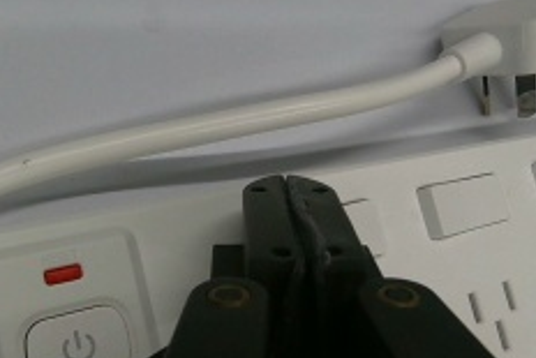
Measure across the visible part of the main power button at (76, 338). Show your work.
Real size ≈ 1.8 cm
Endpoints: (26, 338), (128, 338)
Apparent size = 128 - 26 = 102 px
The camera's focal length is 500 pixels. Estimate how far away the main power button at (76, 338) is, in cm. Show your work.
Distance from the camera = focal length · real size / apparent size = 500 · 1.8 / 102 = 8.8 cm
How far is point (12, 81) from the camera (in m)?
0.123
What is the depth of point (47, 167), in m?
0.112
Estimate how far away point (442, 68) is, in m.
0.143
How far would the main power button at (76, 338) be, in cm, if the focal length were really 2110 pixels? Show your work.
Distance from the camera = focal length · real size / apparent size = 2110 · 1.8 / 102 = 37.2 cm
